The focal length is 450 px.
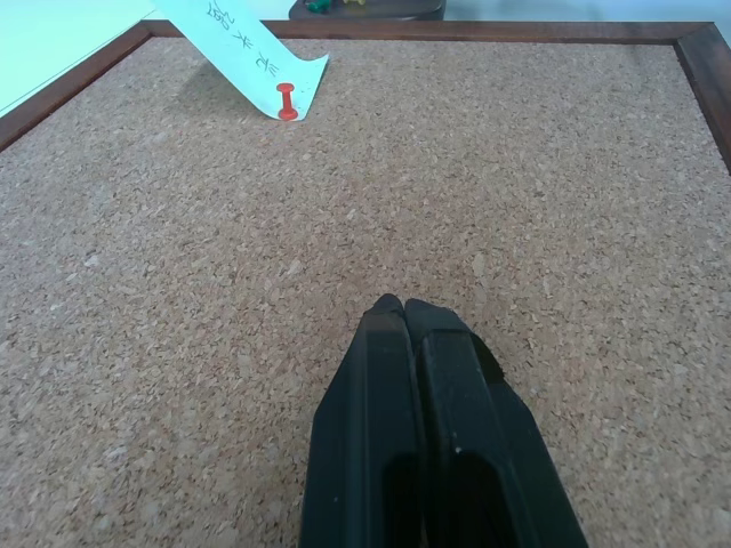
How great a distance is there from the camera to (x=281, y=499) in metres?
0.085

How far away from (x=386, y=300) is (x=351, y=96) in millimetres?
112

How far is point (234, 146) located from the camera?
0.541 ft

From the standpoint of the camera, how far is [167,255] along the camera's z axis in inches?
5.11

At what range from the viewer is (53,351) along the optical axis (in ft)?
0.363

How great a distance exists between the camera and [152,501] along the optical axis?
8.6 cm

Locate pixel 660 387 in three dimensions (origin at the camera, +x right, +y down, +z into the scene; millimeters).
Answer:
(62, 23, 93)

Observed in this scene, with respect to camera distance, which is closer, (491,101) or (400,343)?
(400,343)

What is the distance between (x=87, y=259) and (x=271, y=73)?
10.8cm

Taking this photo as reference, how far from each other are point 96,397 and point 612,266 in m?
0.130

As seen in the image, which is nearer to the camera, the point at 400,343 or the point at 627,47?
the point at 400,343

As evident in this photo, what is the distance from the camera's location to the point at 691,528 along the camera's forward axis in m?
0.077

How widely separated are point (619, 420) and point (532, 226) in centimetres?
5.7

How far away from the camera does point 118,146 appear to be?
172 millimetres

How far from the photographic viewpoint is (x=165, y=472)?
0.294 ft

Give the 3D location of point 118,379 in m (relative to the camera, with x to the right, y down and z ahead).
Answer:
(-0.058, 0.024, 0.104)

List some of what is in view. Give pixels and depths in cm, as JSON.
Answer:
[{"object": "red pushpin", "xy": [287, 102], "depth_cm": 17.1}]

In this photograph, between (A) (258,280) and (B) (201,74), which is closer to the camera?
(A) (258,280)
